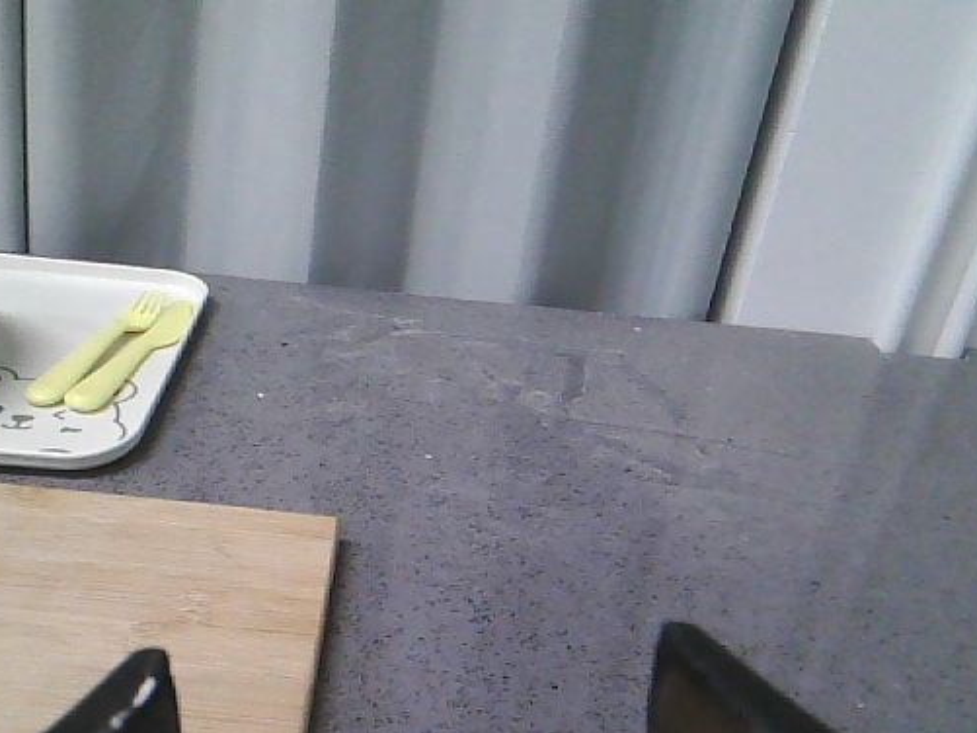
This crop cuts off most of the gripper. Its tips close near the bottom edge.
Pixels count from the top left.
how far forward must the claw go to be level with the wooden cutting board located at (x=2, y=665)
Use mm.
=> Along where the gripper points, the separation between its tips and the wooden cutting board located at (x=2, y=665) is 207 millimeters.
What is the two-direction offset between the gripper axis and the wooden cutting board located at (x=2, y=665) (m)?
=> The in-plane displacement from the gripper axis to the wooden cutting board located at (x=2, y=665) amounts to 0.153 meters to the left and 0.131 meters down.
